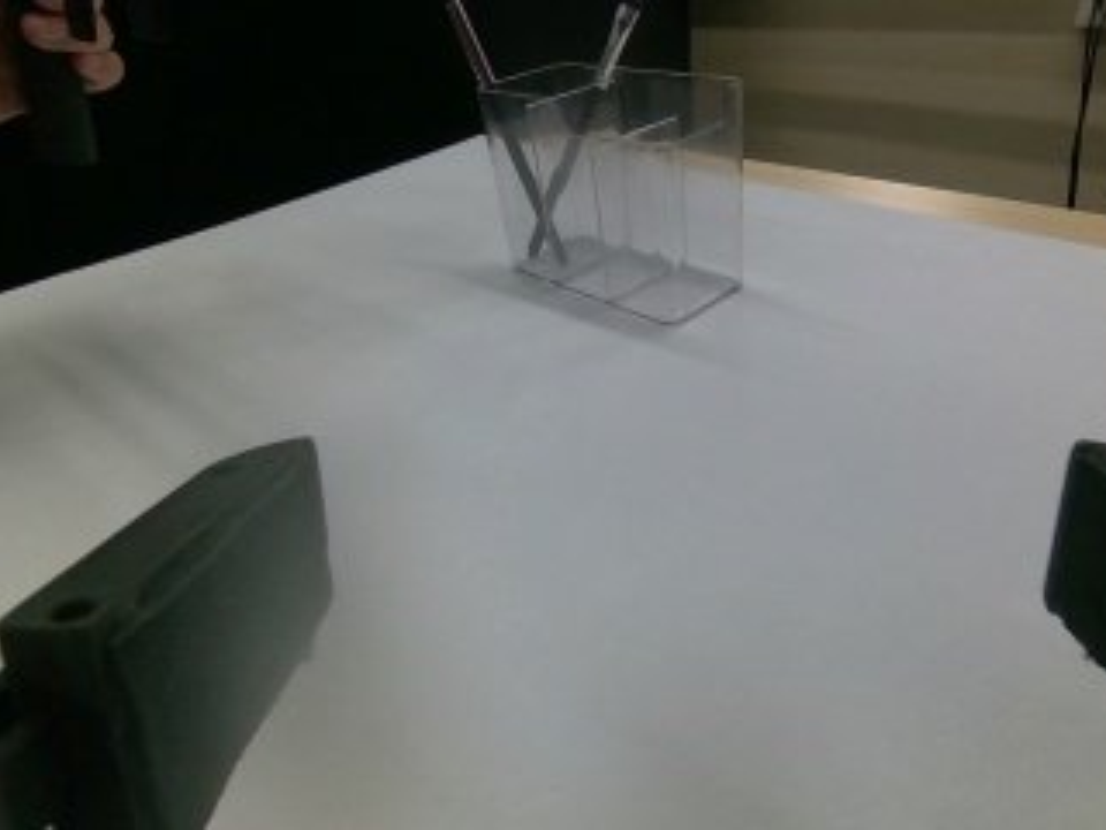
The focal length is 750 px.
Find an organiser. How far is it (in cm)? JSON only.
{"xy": [620, 185], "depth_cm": 33.2}
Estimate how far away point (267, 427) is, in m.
0.32
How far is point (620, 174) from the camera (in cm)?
32.9
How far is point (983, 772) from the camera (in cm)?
16.9
